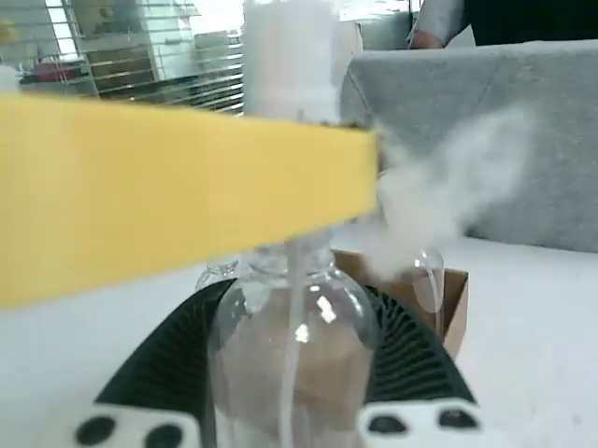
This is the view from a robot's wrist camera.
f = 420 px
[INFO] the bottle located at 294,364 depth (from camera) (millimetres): 94
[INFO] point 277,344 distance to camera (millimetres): 93
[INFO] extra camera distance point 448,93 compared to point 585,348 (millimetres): 121
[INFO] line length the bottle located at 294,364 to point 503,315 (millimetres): 269
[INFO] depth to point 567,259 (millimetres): 375
